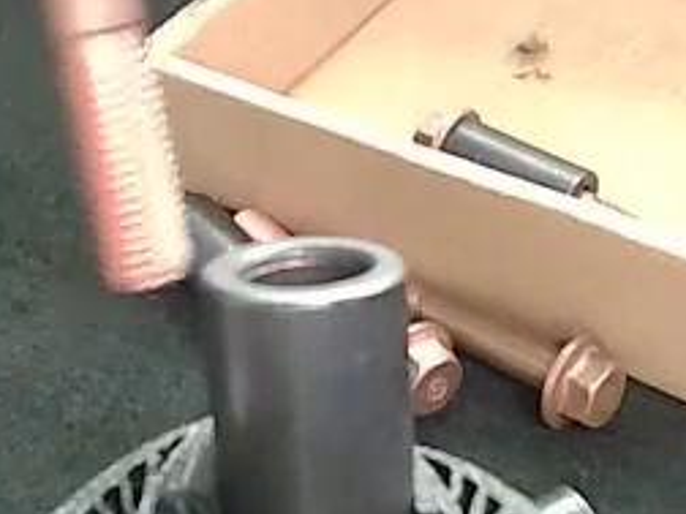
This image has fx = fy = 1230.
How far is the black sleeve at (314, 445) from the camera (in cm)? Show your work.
Real span ~ 1.9 cm
Endpoints: (216, 454), (414, 436)
Span in the image = sqrt((414 - 216)**2 + (454 - 436)**2) = 199 px
Depth = focal length * real span / span in the image = 1230 * 1.9 / 199 = 11.7 cm
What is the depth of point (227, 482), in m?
0.12
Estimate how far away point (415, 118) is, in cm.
33.7
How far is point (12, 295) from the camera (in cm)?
31.1
